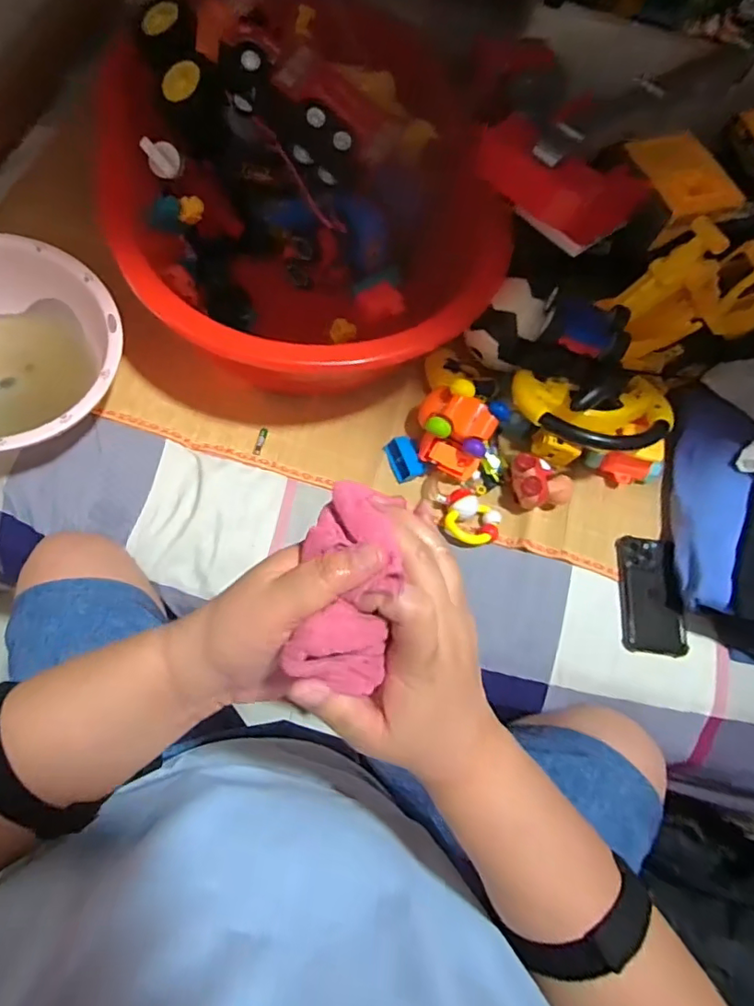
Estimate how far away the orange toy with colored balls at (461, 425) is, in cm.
71.6
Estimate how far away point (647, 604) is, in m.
0.666
